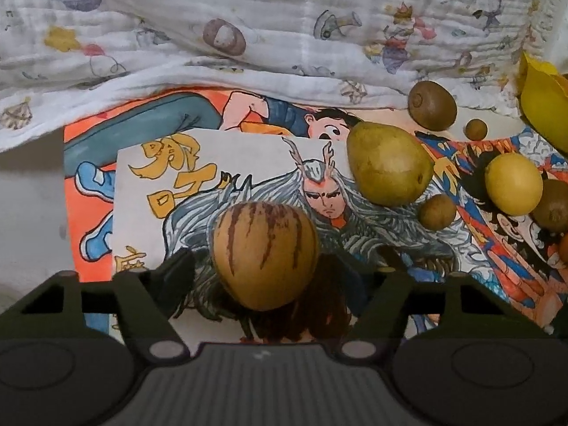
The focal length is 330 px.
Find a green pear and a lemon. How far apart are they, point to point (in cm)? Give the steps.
Green pear: pixel (390, 167), depth ~ 20.3 cm
Lemon: pixel (514, 183), depth ~ 22.3 cm
Offset in the image plane ~ 13.5 cm
Depth offset = 22.3 - 20.3 = 2.0 cm
Straight-line distance = sqrt(offset in the image plane**2 + depth offset**2) = sqrt(13.5**2 + 2.0**2) = 13.6 cm
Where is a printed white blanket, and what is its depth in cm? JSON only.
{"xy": [260, 1], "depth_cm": 23.5}
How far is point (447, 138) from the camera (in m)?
0.33
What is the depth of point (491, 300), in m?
0.07
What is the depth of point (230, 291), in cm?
14.4
